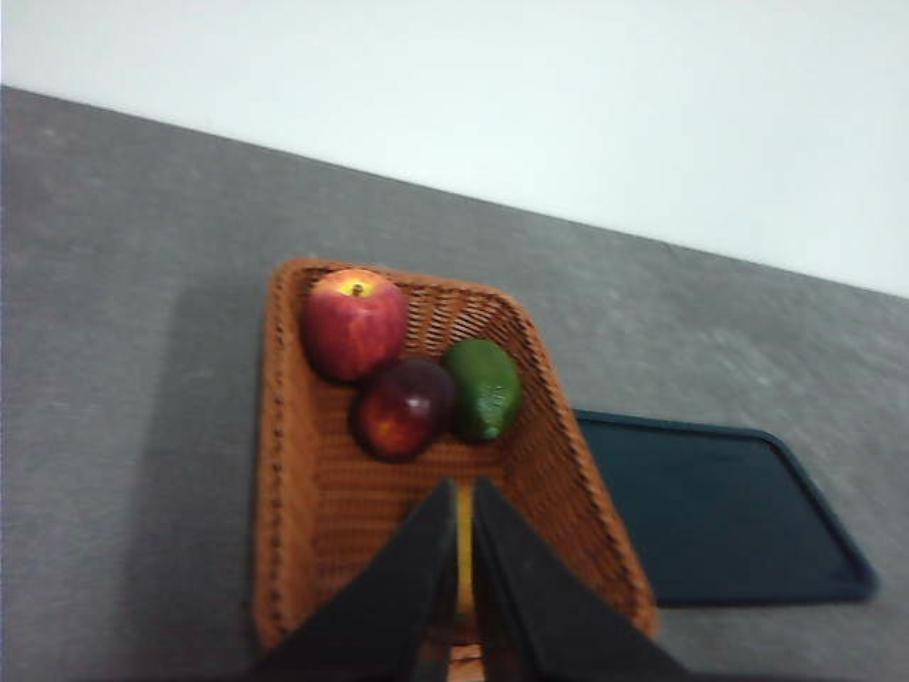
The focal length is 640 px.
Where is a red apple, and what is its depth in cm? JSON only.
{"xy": [352, 321], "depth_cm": 40.4}
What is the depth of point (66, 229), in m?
0.487
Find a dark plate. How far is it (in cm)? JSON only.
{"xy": [717, 506], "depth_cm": 49.6}
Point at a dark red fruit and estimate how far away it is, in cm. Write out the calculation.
Pixel: (405, 407)
Opposite edges: (363, 445), (447, 372)
Size in pixels = sqrt((447 - 363)^2 + (445 - 372)^2) = 111 px
Real size: about 6.7 cm
Distance = focal length * real size / size in pixels = 640 * 6.7 / 111 = 38.6 cm
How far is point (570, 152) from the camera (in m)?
0.771
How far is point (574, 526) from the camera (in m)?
0.373
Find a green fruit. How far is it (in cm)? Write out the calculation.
Pixel: (483, 388)
Opposite edges: (474, 339), (494, 439)
Size in pixels = sqrt((494 - 474)^2 + (439 - 339)^2) = 102 px
Real size: about 7.2 cm
Distance = focal length * real size / size in pixels = 640 * 7.2 / 102 = 45.2 cm
